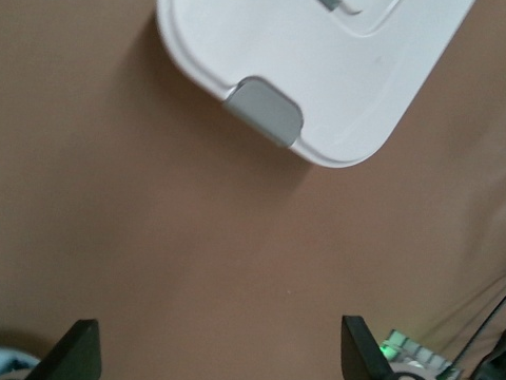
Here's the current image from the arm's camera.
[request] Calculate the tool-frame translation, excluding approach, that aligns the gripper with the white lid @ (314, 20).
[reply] 62 mm right, then 166 mm up
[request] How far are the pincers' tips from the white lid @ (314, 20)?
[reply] 246 mm
